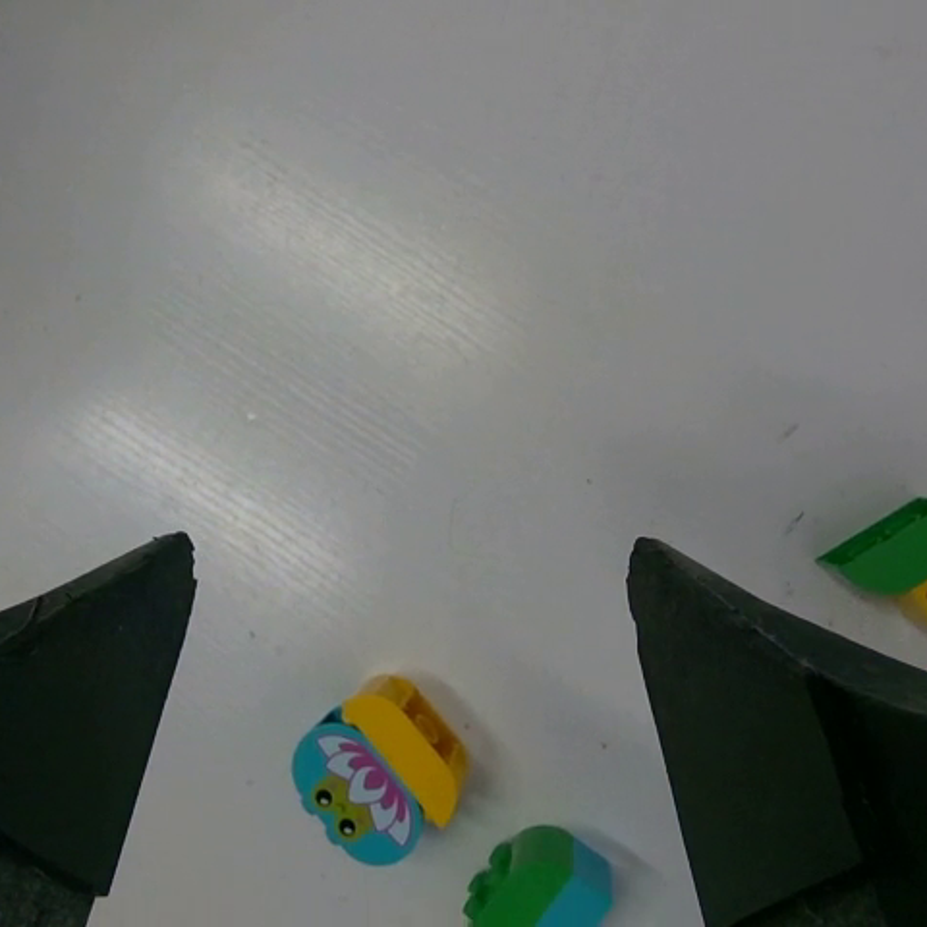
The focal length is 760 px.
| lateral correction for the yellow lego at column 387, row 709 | Left. |
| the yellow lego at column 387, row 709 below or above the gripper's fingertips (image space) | Below. |
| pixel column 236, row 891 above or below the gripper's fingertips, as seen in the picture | Below. |
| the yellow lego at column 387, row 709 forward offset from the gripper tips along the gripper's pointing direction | 1.5 in. |
